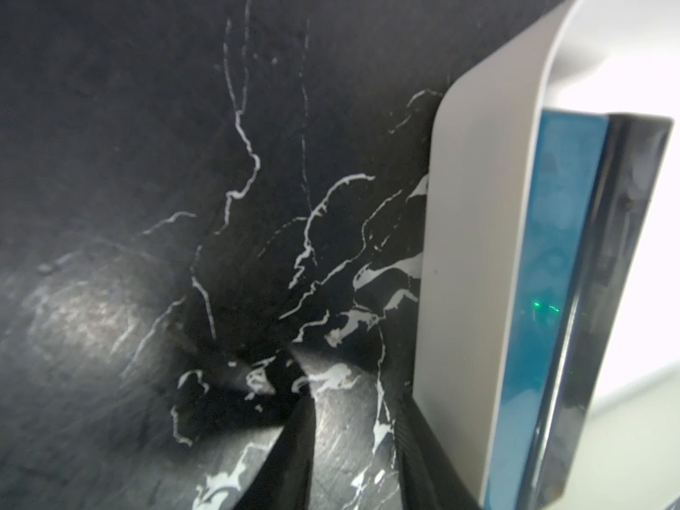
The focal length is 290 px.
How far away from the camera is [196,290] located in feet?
0.257

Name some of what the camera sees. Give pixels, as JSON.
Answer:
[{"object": "teal bar", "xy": [550, 265]}]

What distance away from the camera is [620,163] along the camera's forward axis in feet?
0.233

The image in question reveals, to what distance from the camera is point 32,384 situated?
0.072m

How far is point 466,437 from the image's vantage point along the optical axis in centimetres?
7.7

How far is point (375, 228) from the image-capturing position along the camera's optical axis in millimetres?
91

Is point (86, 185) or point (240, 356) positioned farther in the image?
point (240, 356)

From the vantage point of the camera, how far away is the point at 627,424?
6.32 inches

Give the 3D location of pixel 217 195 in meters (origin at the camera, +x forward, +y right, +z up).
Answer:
(0.075, -0.031, 0.014)

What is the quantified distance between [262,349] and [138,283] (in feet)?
0.118

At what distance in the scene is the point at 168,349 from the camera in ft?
0.261

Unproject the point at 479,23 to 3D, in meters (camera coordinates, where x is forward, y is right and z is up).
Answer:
(0.086, 0.045, 0.069)

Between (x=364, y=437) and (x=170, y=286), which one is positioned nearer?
(x=170, y=286)

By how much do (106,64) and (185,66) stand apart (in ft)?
0.048

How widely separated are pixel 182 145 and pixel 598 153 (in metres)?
0.104

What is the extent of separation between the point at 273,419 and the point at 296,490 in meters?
0.028

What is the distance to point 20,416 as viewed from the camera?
7.3 centimetres

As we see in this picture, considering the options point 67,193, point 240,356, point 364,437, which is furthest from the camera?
point 364,437
